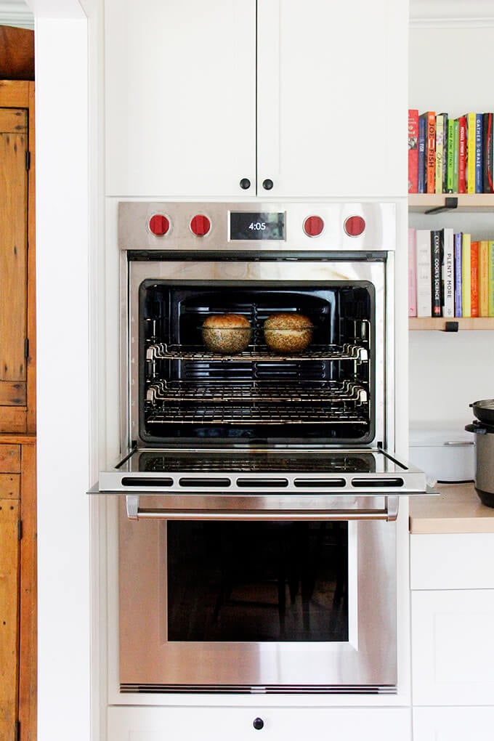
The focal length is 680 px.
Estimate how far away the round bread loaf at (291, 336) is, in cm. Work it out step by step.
Edge pixels: (263, 333), (313, 333)
Actual size ≈ 12.1 cm
Apparent size = 313 − 263 = 50 px
Distance from the camera = focal length × actual size / apparent size = 680 × 12.1 / 50 = 164.6 cm
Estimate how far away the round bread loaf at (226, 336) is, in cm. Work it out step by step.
Edge pixels: (201, 334), (251, 334)
Actual size ≈ 12.0 cm
Apparent size = 251 − 201 = 50 px
Distance from the camera = focal length × actual size / apparent size = 680 × 12.0 / 50 = 163.2 cm
